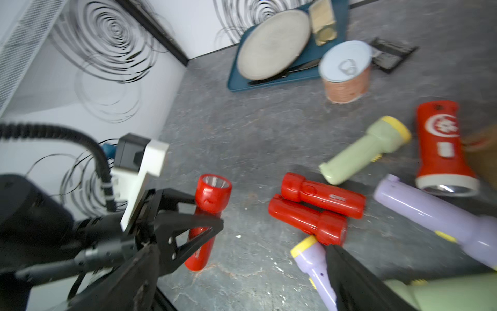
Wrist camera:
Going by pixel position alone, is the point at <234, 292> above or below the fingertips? Below
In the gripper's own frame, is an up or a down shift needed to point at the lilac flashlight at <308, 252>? Down
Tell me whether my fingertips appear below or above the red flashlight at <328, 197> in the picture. Below
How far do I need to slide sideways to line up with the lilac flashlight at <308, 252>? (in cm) Right: 9 centimetres
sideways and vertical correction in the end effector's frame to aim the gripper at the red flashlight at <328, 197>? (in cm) Right: 13 centimetres, down: 8 centimetres
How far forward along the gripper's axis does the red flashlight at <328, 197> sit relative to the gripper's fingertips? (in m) Approximately 0.15 metres
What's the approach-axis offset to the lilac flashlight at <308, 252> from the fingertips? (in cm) Approximately 10 centimetres
